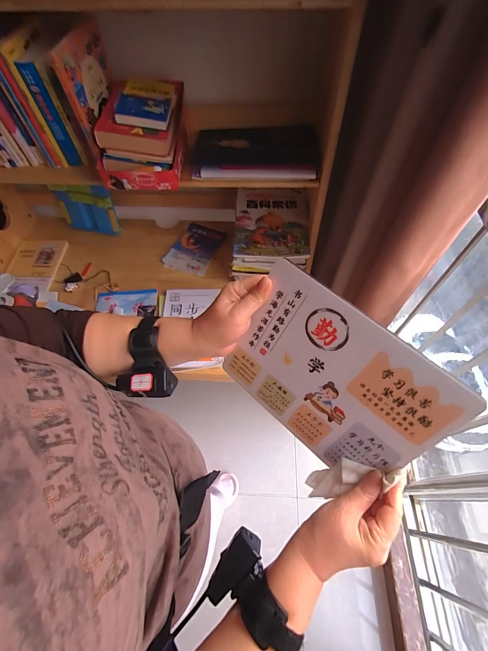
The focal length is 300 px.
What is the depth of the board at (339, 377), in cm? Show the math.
Edge pixels: (274, 264), (484, 411)
True size ~ 28.5 cm
Size in the image = sqrt((484 - 274)**2 + (411 - 264)**2) = 256 px
Depth = focal length * true size / size in the image = 300 * 28.5 / 256 = 33.4 cm
